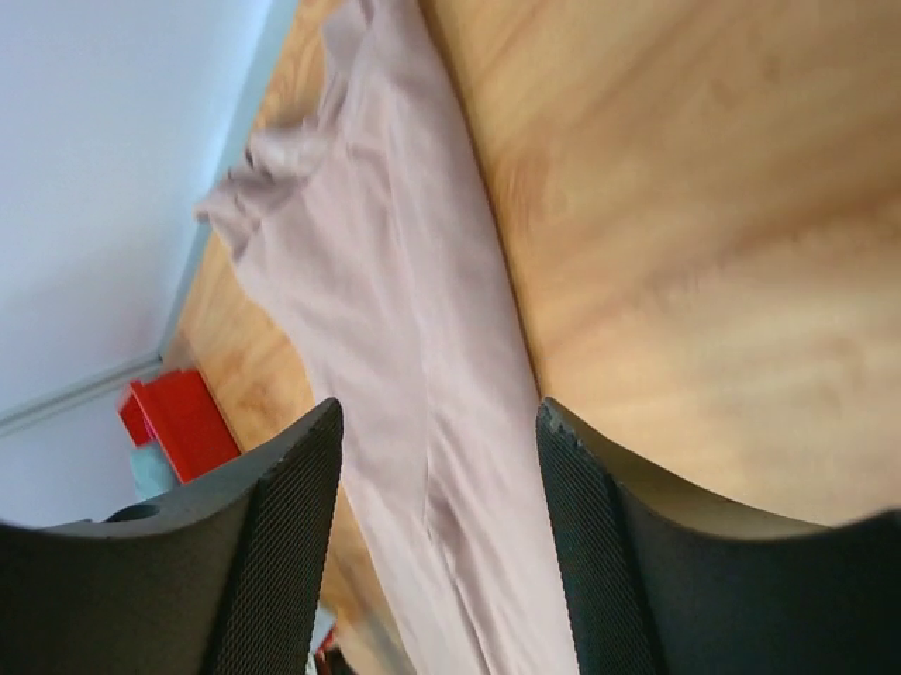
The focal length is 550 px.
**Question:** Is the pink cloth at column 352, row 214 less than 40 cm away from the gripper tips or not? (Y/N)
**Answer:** Y.

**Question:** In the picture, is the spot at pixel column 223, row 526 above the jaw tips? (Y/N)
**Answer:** N.

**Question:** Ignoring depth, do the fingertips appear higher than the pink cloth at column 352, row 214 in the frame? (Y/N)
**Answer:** N.

